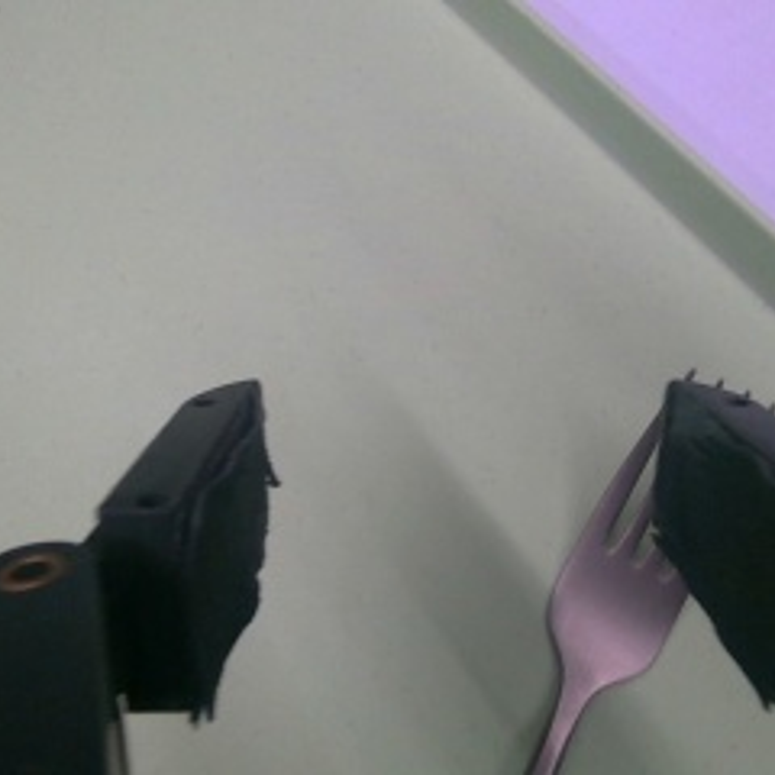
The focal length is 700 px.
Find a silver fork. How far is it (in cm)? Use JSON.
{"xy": [621, 592], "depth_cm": 14.5}
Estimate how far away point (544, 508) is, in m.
0.152
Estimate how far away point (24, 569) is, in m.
0.065
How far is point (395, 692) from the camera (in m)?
0.143
